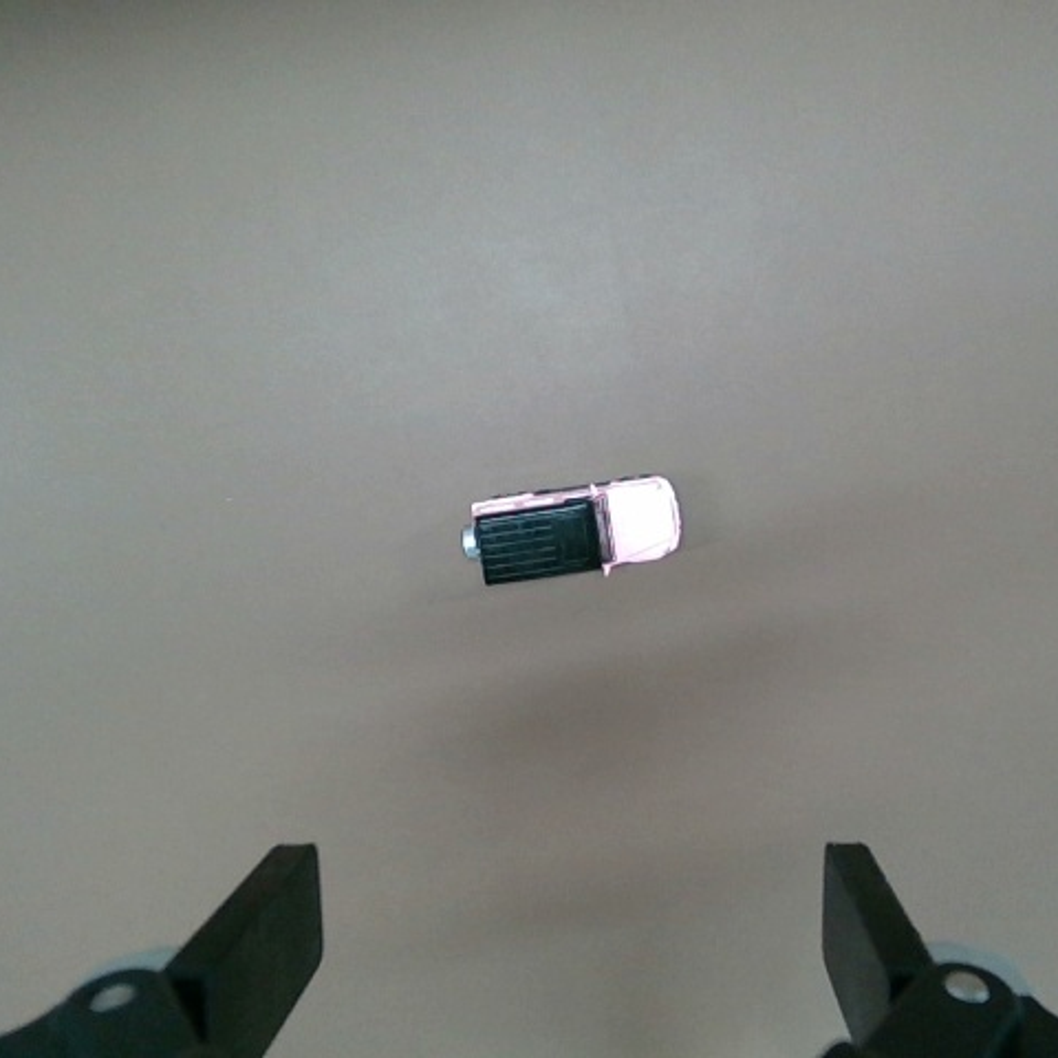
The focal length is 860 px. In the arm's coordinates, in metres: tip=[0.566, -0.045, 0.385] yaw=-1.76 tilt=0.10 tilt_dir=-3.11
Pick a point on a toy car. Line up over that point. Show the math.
Toy car: at (605, 527)
Going straight down, the gripper lands at: (597, 535)
Gap right in the picture ≈ 0.004 m
Gap up in the picture ≈ 0.002 m
Picture right, in the arm's axes = (cos(yaw), sin(yaw)) = (cos(-1.76), sin(-1.76)) = (-0.188, -0.982)
Picture up, in the arm's axes = (-sin(yaw), cos(yaw)) = (0.982, -0.188)
Move = gap right * picture right + gap up * picture up = 0.004 * (-0.188, -0.982) + 0.002 * (0.982, -0.188) = (0.001, -0.004) m
Target = tip + move = (0.566, -0.045) + (0.001, -0.004) = (0.567, -0.049) m
Distance to move = sqrt(0.001^2 + (-0.004)^2) = 0.004 m
Lined up before moving (within 0.02 m)? 0.004 < 0.02, so yes
